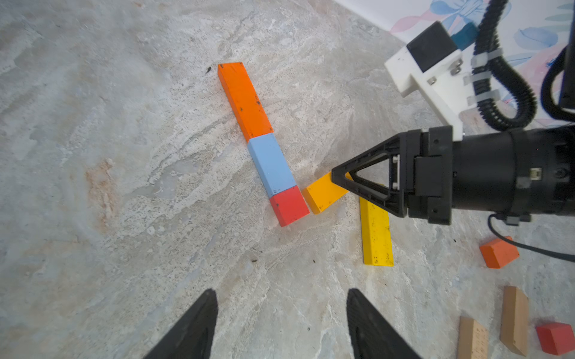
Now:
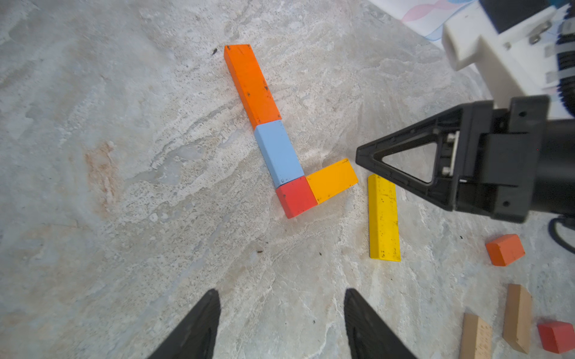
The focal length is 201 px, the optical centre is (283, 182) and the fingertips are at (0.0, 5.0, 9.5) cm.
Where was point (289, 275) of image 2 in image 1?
[283, 283]
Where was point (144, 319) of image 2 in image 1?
[142, 330]
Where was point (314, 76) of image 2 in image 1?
[305, 89]
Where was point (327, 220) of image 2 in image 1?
[320, 228]
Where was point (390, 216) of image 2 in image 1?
[382, 222]
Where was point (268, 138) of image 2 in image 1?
[260, 150]
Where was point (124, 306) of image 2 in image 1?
[122, 318]
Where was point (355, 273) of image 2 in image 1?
[349, 279]
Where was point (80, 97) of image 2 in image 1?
[81, 118]
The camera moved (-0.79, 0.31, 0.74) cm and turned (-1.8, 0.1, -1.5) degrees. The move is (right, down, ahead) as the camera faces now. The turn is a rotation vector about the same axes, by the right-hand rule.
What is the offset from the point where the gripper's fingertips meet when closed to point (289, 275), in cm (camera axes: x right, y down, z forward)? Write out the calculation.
In image 1: (283, 283)
Lens distortion: small
Without the rotation = (283, 283) rotated by (1.8, -0.1, 1.5) degrees = (280, 275)
Parallax in x = 280 - 289 = -9 px, too small to triangulate
Estimated depth: about 18.5 cm
Right of the camera: about 0.6 cm
Down from the camera: about 8.0 cm
Offset = (right, down, depth) - fingertips = (0.6, 8.0, 18.5) - (0.0, 5.0, 9.5) = (0.6, 3.0, 9.0) cm
Would the fingertips close on that exact spot? no
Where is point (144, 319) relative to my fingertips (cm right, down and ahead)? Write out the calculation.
In image 1: (142, 330)
Lens distortion: small
Without the rotation = (142, 330) rotated by (1.8, -0.1, 1.5) degrees = (141, 317)
Parallax in x = 141 - 144 = -3 px, too small to triangulate
Estimated depth: about 14.2 cm
Right of the camera: about -9.8 cm
Down from the camera: about 9.1 cm
Offset = (right, down, depth) - fingertips = (-9.8, 9.1, 14.2) - (0.0, 5.0, 9.5) = (-9.8, 4.1, 4.7) cm
Would the fingertips close on that exact spot? no
